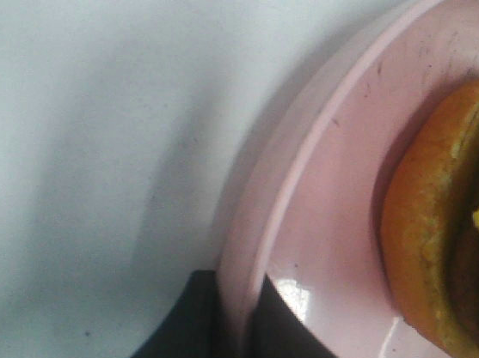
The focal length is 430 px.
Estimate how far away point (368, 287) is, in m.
0.148
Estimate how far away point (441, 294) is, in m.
0.134
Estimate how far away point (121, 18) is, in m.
0.104
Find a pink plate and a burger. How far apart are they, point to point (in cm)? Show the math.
Pink plate: pixel (329, 249), depth ≈ 13.7 cm
Burger: pixel (432, 223), depth ≈ 13.2 cm
Difference in the image plane ≈ 3.1 cm
Depth difference = 13.7 − 13.2 = 0.5 cm
Straight-line distance = √(difference in the image plane² + depth difference²) = √(3.1² + 0.5²) = 3.1 cm
